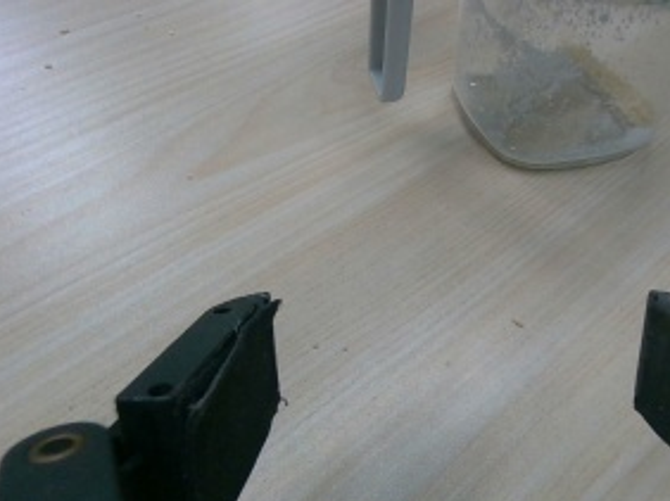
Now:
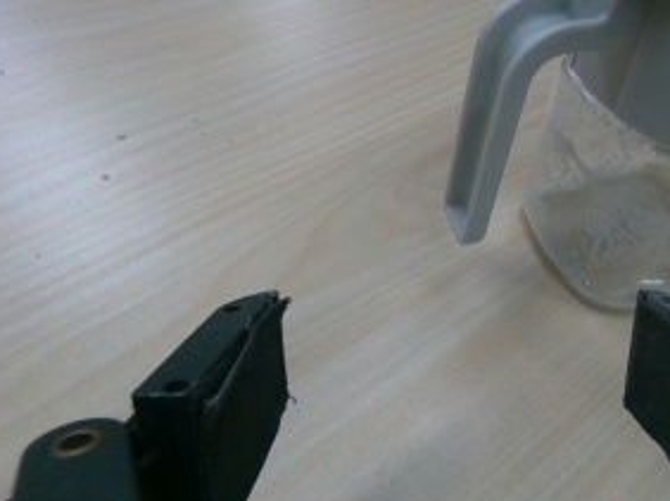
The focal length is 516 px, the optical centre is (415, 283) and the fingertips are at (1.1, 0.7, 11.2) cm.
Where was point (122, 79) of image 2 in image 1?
out of view
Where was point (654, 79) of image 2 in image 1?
out of view
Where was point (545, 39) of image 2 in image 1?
out of view
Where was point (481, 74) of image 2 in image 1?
out of view
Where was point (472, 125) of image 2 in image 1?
out of view
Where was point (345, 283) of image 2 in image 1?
[280, 152]
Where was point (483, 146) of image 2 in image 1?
out of view
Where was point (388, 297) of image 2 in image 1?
[319, 162]
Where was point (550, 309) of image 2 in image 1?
[472, 170]
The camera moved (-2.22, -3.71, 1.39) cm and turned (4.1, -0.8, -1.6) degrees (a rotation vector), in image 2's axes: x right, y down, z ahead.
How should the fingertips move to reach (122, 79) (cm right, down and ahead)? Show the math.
Match in image 1: out of view, so can't triangulate
Depth ≈ 26.4 cm
Right of the camera ≈ -15.2 cm
Down from the camera ≈ -10.6 cm
From the fingertips = (right, down, depth) - fingertips = (-15.2, -10.6, 26.4) - (1.1, 0.7, 11.2) = (-16.3, -11.3, 15.2) cm
Between the fingers? no
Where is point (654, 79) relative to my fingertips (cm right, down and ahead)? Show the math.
Match in image 1: out of view, so can't triangulate
Depth ≈ 12.4 cm
Right of the camera = (x - centre x) × depth / focal length = (654 - 415) × 12.4 / 516 = 5.7 cm
Down from the camera = (y - centre y) × depth / focal length = (79 - 283) × 12.4 / 516 = -4.9 cm
From the fingertips = (right, down, depth) - fingertips = (5.7, -4.9, 12.4) - (1.1, 0.7, 11.2) = (4.6, -5.6, 1.2) cm
Between the fingers? no
